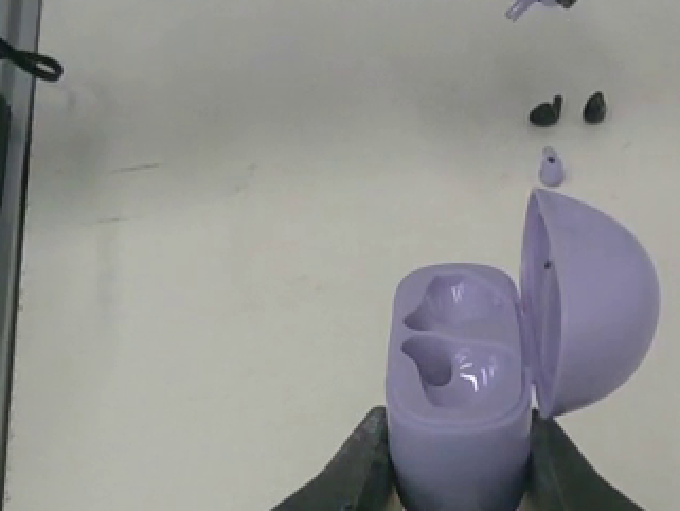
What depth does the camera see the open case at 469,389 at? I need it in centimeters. Roughly 11.7 cm.
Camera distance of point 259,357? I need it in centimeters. Roughly 39.9 cm.
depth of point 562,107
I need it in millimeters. Roughly 524 mm.
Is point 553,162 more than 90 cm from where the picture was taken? No.
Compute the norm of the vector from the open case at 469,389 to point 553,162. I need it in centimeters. Roughly 38.3 cm.
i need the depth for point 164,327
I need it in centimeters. Roughly 41.6 cm.
